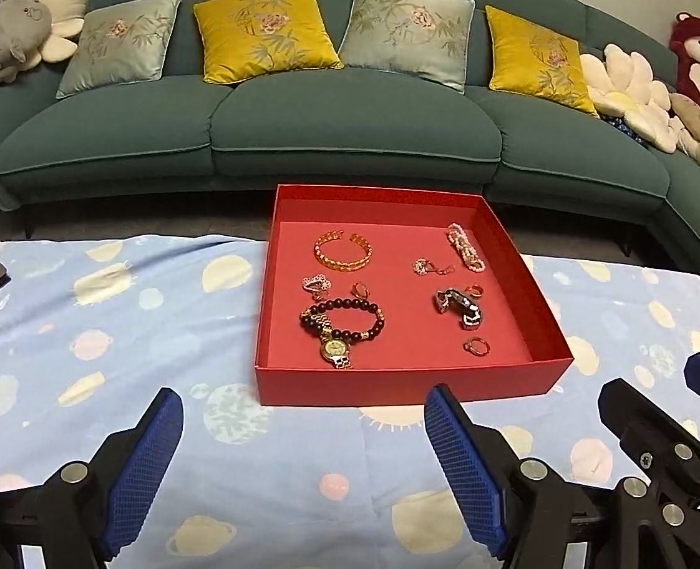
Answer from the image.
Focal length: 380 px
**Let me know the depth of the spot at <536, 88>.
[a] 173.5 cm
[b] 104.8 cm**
[b]

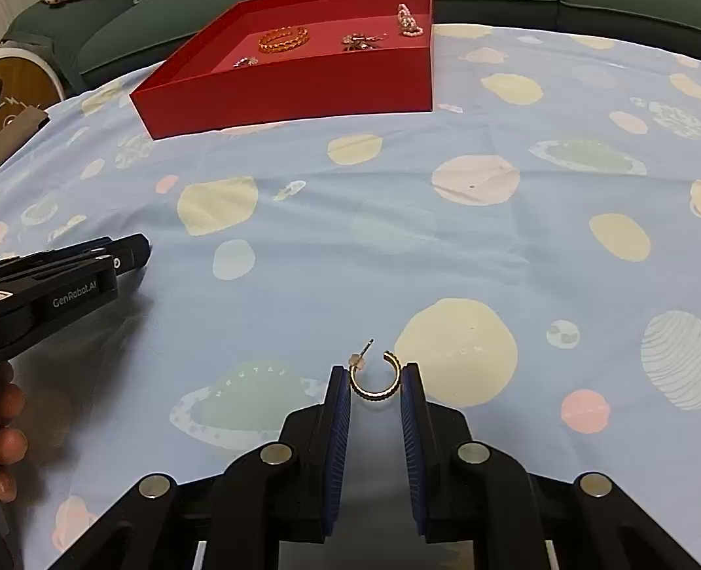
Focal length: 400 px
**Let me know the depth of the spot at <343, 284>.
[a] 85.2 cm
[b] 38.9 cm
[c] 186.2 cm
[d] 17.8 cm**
[d]

